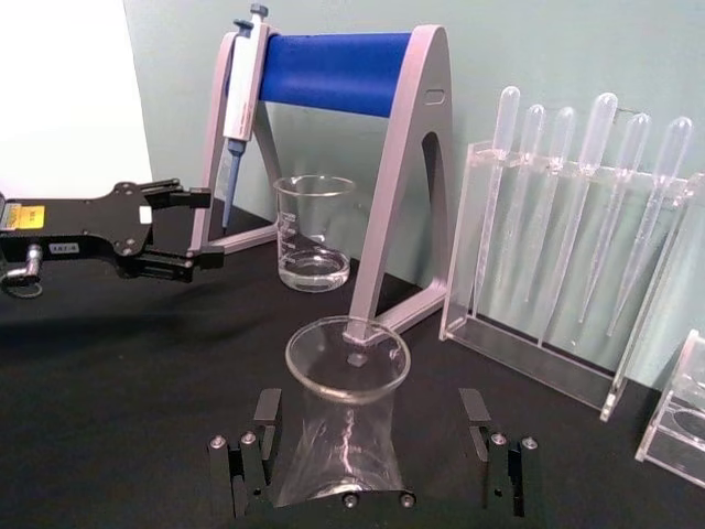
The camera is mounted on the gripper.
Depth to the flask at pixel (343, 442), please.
15.7 centimeters

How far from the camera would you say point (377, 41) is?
36.4 centimeters

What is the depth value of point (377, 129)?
50.5 centimeters

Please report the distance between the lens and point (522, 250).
41.1 centimeters

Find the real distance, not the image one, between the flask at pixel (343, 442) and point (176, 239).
52.7 centimeters

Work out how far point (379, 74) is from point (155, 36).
66.0 centimeters

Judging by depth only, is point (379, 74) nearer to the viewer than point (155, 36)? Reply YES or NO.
YES

